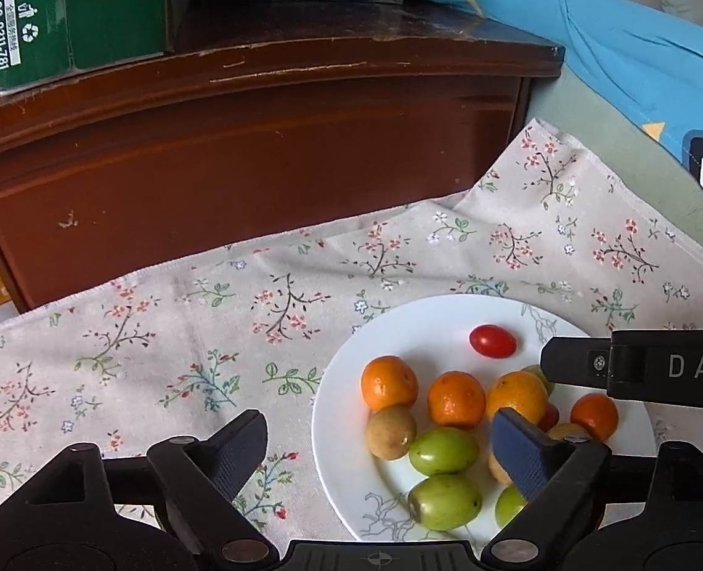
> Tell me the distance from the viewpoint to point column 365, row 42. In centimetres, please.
Its depth is about 26.7 centimetres.
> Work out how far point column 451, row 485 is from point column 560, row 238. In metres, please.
I'd say 0.256 metres.
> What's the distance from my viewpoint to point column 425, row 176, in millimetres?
Its depth is about 382 millimetres.
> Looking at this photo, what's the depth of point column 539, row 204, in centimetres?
Looks like 38.0 centimetres.
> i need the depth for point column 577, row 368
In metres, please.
It's 0.164 metres away.
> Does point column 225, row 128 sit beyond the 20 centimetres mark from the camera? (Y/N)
Y.
